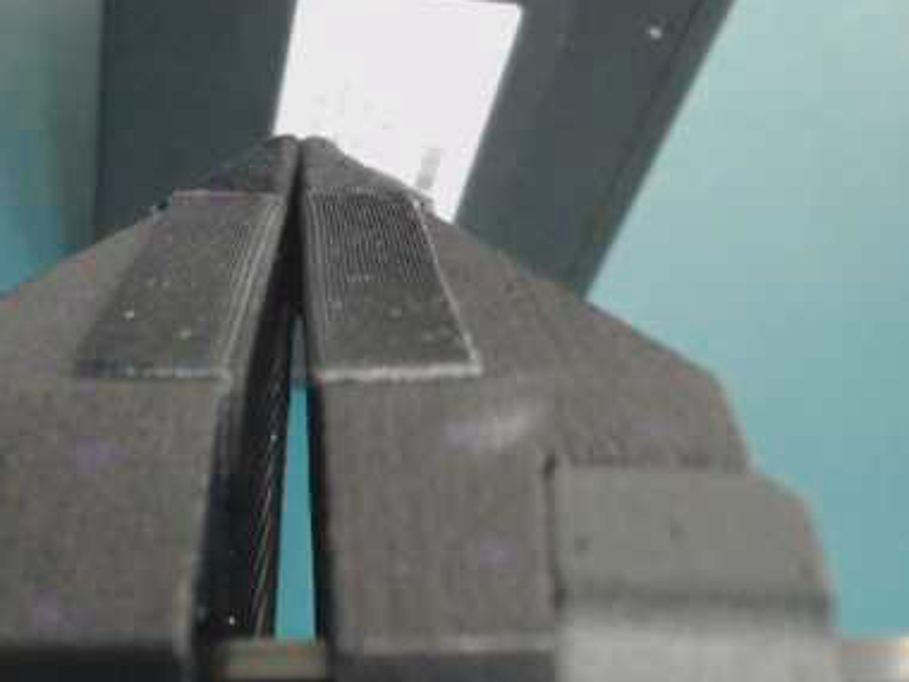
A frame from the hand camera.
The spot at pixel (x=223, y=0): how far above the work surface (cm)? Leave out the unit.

15.1

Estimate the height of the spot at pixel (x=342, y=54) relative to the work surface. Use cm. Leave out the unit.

14.0

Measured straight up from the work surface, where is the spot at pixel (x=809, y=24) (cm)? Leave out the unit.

0.0

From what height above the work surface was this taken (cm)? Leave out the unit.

36.5

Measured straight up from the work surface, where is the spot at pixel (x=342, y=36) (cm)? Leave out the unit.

14.5

